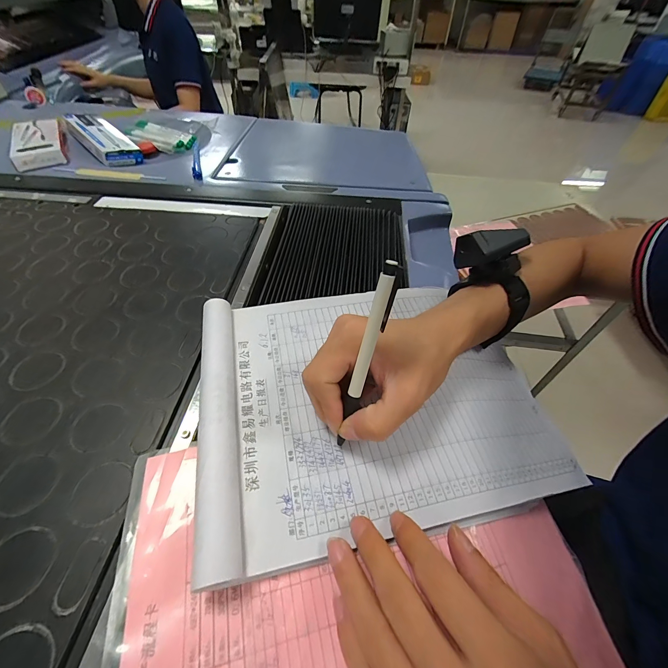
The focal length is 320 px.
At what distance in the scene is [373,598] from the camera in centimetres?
16.2

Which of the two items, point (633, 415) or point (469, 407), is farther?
point (633, 415)

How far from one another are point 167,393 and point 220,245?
8.67 inches

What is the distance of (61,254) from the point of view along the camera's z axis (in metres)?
0.386

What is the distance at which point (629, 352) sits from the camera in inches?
48.70

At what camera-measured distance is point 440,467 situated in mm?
226

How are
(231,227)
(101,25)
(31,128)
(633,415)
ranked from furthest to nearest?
(101,25) > (633,415) > (31,128) > (231,227)

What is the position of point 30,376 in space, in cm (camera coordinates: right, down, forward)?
(-26.4, 3.7, 27.8)

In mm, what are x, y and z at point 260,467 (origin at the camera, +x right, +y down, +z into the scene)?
(-50, 92, 220)

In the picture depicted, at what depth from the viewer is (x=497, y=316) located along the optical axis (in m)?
0.281

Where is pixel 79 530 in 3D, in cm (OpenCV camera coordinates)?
(-16.5, 12.7, 20.7)

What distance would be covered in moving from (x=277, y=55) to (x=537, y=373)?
2.584 metres

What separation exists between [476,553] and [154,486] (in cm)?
20.9

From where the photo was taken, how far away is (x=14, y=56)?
4.274 feet

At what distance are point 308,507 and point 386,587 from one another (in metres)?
0.065

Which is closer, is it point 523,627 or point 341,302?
point 523,627

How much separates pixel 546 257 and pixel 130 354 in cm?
41.3

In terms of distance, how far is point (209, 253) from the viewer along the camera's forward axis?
15.79 inches

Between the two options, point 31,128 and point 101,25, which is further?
point 101,25

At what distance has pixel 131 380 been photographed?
27.8cm

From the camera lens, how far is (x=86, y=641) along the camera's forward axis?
0.173 metres

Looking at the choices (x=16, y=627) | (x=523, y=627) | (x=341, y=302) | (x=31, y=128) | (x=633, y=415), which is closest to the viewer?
(x=523, y=627)

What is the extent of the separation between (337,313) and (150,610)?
250mm
